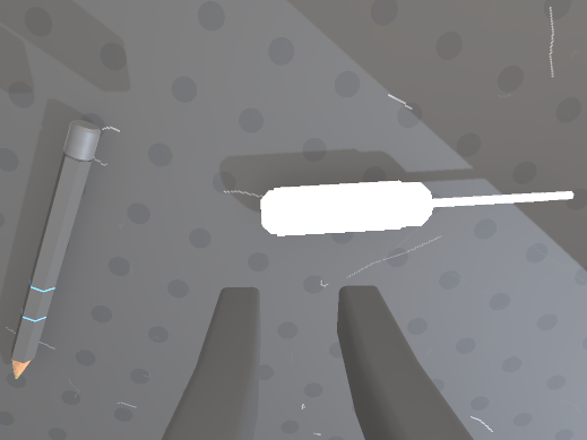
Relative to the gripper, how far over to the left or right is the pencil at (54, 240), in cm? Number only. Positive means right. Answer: -8.5
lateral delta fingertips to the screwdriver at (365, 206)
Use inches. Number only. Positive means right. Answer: 1.0
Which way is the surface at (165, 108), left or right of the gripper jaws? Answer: left
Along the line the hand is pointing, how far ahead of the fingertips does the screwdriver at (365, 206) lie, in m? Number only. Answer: 0.046
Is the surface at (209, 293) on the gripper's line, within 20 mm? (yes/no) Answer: no
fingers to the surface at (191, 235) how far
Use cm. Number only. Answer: 7.2
